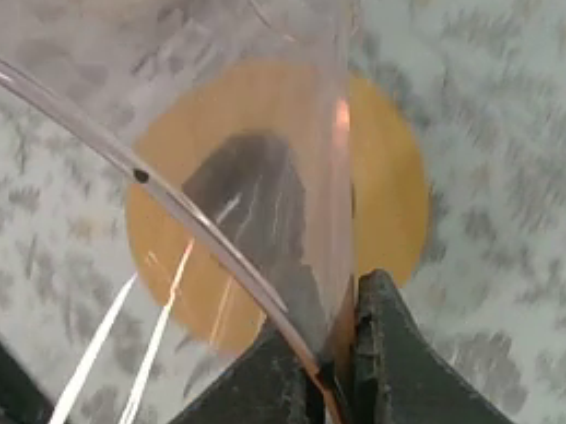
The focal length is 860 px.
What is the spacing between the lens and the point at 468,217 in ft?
1.564

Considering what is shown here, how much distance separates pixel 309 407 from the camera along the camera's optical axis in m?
0.089

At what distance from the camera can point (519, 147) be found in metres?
0.475

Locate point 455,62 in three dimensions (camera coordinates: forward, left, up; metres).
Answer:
(0.478, -0.098, 0.085)

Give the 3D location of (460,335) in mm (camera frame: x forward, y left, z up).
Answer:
(476, -100, -69)

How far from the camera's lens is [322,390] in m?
0.094

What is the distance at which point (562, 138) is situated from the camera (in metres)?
0.473

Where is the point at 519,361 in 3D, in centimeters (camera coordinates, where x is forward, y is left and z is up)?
(47.4, -13.3, -8.4)

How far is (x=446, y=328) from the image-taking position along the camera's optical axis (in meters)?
0.477

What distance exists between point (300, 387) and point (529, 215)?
40.5 cm

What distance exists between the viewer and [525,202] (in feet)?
1.557

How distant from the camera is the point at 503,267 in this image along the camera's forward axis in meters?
0.475

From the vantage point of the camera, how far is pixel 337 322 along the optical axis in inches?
4.50
